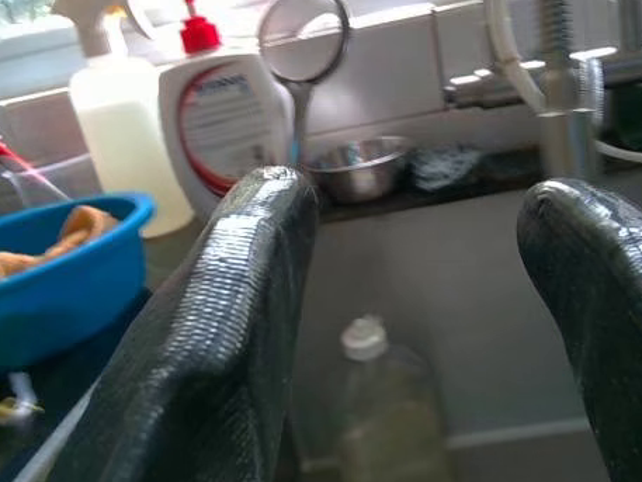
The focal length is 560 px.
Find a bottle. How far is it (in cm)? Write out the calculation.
Pixel: (380, 418)
Edge pixels: (336, 412), (439, 404)
Size in pixels = √((439 − 336)² + (412 − 404)²) = 103 px
Actual size ≈ 7.8 cm
Distance = focal length × actual size ÷ size in pixels = 560 × 7.8 ÷ 103 = 42.4 cm
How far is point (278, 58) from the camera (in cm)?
44.1
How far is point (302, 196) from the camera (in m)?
0.092
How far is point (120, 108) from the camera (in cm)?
42.4
